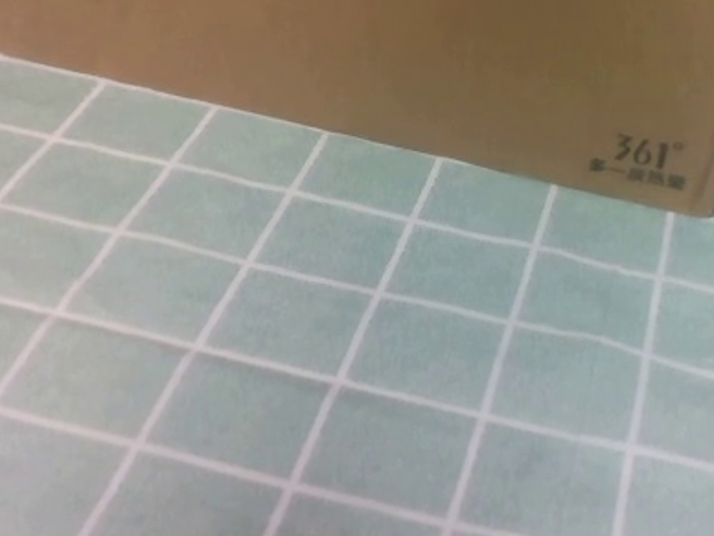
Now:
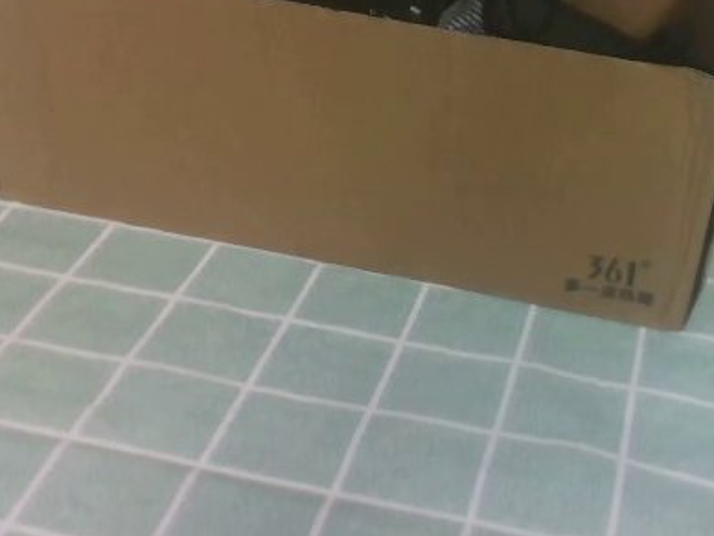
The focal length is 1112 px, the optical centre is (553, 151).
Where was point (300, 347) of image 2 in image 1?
[304, 222]
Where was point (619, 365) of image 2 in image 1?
[644, 253]
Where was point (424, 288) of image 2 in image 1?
[437, 162]
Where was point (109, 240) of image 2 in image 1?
[100, 99]
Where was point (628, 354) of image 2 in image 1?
[655, 241]
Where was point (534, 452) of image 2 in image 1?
[552, 343]
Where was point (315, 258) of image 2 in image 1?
[321, 127]
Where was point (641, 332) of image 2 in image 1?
[669, 217]
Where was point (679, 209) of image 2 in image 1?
out of view
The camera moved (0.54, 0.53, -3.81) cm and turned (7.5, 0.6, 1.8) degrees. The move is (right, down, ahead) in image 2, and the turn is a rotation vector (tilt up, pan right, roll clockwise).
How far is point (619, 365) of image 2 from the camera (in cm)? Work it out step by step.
Same point in image 1: (644, 253)
Lens distortion: small
With the camera's turn undone = (644, 253) rotated by (-7.5, -0.6, -1.8) degrees = (640, 399)
Disparity in y = 399 − 365 = 34 px
Pixels from centre = 399 − 151 = 248 px
Depth = (focal length × move down − pixels from centre × move ahead) / disparity = (1112 × 0.53 − 248 × (-3.81)) / 34 = (589.36 − (-944.88)) / 34 = 1534.24 / 34 = 45.1 cm
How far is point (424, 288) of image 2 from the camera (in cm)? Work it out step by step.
Same point in image 1: (437, 162)
Lens distortion: small
With the camera's turn undone = (437, 162) rotated by (-7.5, -0.6, -1.8) degrees = (427, 313)
Disparity in y = 313 − 288 = 25 px
Pixels from centre = 313 − 151 = 162 px
Depth = (focal length × move down − pixels from centre × move ahead) / disparity = (1112 × 0.53 − 162 × (-3.81)) / 25 = (589.36 − (-617.22)) / 25 = 1206.58 / 25 = 48.3 cm
